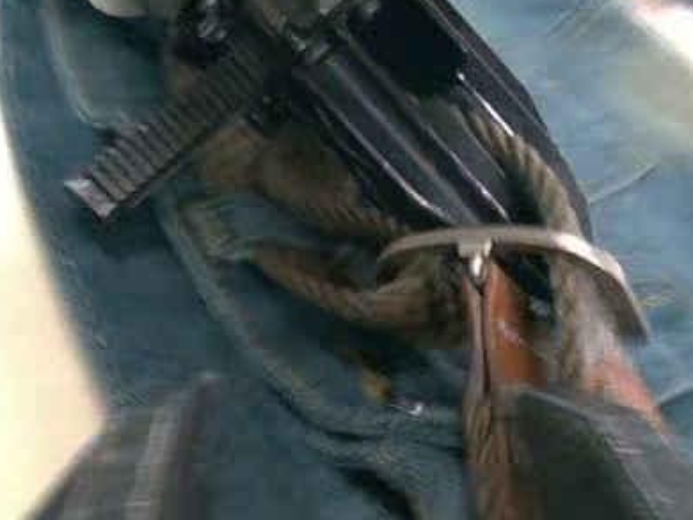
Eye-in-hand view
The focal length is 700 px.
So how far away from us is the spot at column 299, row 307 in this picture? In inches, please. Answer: Around 5.6in.
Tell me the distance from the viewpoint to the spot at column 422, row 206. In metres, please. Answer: Around 0.131m.
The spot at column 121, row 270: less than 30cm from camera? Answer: Yes.
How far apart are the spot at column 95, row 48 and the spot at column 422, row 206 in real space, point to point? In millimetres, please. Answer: Around 95mm.
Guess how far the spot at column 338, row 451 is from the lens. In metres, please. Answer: Around 0.124m.
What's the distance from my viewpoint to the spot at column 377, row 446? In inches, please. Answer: Around 4.9in.
